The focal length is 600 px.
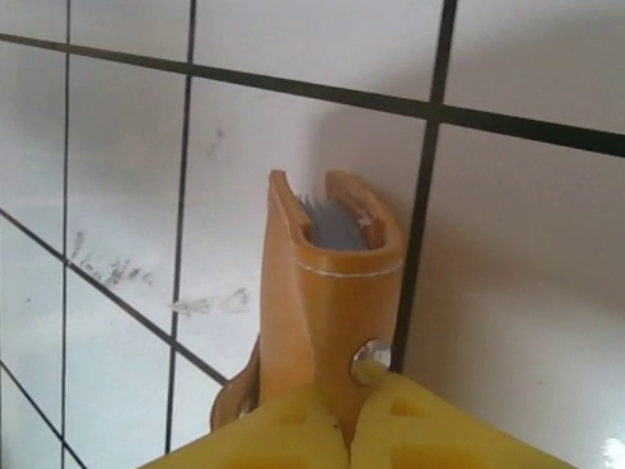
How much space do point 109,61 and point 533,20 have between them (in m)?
0.18

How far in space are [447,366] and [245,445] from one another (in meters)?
0.07

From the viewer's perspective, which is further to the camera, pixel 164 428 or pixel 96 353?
pixel 96 353

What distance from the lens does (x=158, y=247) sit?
0.742 ft

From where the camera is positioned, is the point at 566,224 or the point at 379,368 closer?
the point at 379,368

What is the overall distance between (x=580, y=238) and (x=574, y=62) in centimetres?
3.3

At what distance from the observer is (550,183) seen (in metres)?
0.11

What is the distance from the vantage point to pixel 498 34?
4.57 inches

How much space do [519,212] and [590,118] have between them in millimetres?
23

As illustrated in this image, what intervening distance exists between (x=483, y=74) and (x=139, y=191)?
0.495ft

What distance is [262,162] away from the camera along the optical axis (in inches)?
6.90

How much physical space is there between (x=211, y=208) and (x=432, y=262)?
0.09 metres

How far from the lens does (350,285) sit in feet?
0.26

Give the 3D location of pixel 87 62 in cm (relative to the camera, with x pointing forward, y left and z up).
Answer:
(25.2, 9.5, 7.3)

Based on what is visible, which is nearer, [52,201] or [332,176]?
[332,176]

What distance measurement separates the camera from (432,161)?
13.2 cm

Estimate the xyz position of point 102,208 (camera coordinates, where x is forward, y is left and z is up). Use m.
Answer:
(0.257, 0.089, 0.012)

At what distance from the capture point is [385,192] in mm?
143

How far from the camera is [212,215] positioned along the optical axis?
198 mm

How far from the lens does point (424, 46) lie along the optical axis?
12.9 centimetres

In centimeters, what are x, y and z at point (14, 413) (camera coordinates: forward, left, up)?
(38.2, 18.4, -11.0)

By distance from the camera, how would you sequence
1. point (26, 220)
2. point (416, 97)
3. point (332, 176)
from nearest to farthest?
point (416, 97), point (332, 176), point (26, 220)

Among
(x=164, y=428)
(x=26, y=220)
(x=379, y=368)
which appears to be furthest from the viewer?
(x=26, y=220)
